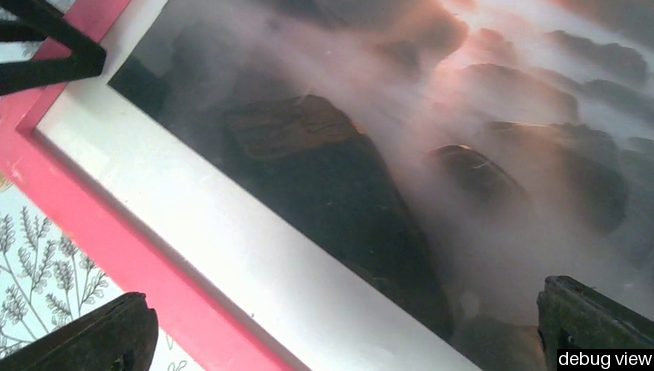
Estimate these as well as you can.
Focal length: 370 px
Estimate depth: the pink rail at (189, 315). The pink rail at (189, 315) sits about 6.2 inches away.
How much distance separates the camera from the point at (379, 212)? Looks like 6.1 inches.
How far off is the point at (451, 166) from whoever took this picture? Around 6.0 inches.
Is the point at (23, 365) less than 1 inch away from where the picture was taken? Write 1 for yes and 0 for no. 0
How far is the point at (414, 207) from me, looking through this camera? 6.0 inches from the camera.
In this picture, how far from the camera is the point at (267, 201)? About 6.5 inches from the camera.
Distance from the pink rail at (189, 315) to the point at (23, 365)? Approximately 3.9 inches.
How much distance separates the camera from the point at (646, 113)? The point at (646, 113) sits about 5.6 inches away.
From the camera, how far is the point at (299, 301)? Estimated at 6.1 inches.
